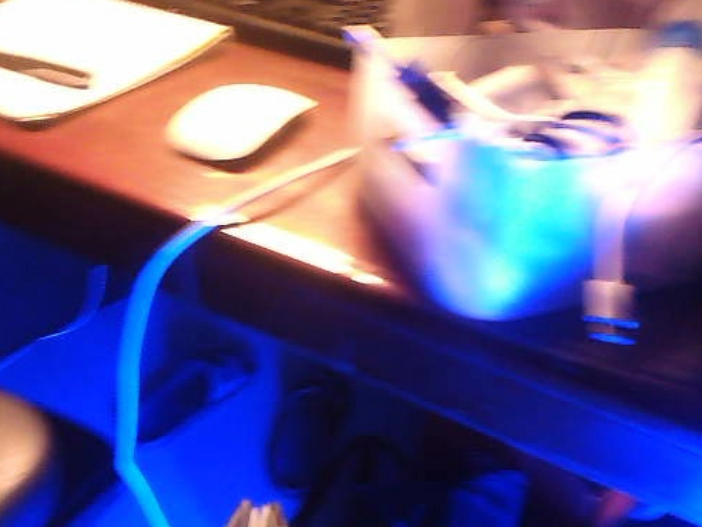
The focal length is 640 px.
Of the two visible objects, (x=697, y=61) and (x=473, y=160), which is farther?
(x=697, y=61)

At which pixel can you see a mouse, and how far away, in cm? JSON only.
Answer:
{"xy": [241, 118], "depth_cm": 43.0}

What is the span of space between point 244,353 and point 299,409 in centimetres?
18.6

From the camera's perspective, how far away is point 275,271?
340mm

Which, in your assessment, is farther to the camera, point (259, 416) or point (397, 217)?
point (259, 416)

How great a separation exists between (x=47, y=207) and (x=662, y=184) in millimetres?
336

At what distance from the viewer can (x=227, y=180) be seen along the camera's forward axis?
15.17 inches

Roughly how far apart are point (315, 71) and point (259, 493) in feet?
2.685

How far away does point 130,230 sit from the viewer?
367 millimetres

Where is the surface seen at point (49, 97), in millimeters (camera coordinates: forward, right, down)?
(433, -206, -113)

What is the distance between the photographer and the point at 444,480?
0.781 meters

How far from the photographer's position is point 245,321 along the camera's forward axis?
36.8cm

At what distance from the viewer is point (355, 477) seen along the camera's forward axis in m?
1.073

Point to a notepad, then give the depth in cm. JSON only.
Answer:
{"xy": [40, 40], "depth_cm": 50.7}

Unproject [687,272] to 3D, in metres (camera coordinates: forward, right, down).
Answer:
(0.340, 0.171, 0.005)

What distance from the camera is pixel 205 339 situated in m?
1.314

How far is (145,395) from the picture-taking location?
1.186 m

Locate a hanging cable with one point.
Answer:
(128, 382)

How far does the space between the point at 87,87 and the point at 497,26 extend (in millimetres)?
396

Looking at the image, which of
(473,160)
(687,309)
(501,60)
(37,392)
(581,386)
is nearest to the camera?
(473,160)
